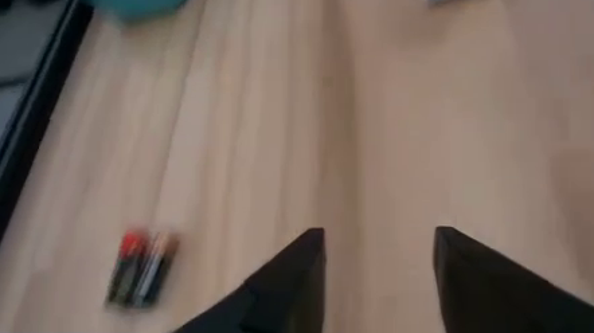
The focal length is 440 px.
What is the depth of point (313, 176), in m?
0.281
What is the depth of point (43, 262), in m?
0.303
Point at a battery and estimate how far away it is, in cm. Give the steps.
Pixel: (164, 243)
Edges: (140, 306), (169, 233)
Apparent size = sqrt((169 - 140)^2 + (306 - 233)^2) = 79 px
Real size ≈ 4.6 cm
Distance from the camera = focal length * real size / apparent size = 440 * 4.6 / 79 = 25.6 cm
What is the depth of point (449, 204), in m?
0.249
